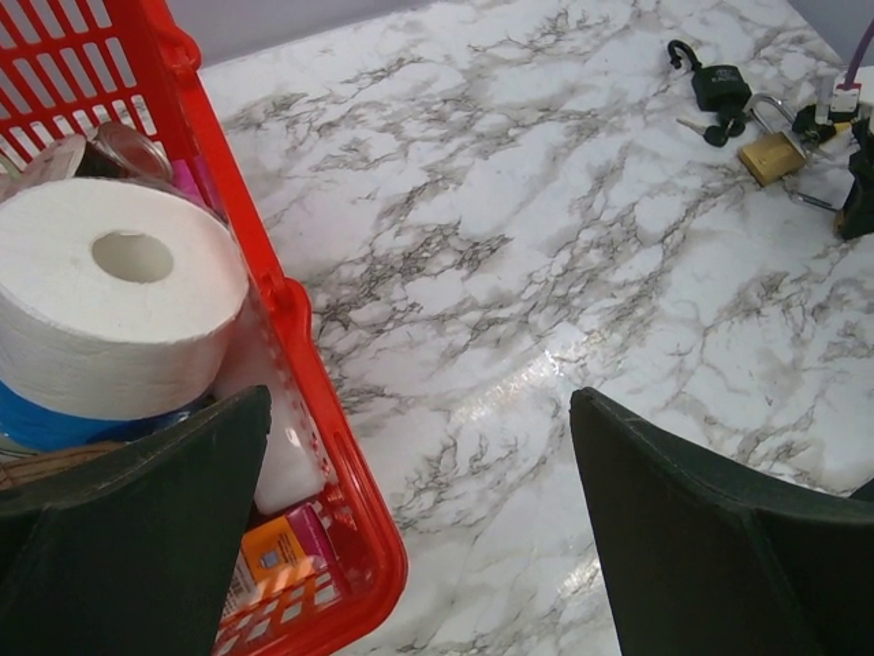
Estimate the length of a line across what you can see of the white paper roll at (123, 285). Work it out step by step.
Real span ≈ 12.0 cm
Edge pixels: (123, 183), (123, 418)
Span in pixels = 418 - 183 = 235 px
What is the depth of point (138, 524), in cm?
8.7
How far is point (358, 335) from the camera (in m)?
0.50
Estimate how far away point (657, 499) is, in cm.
9.2
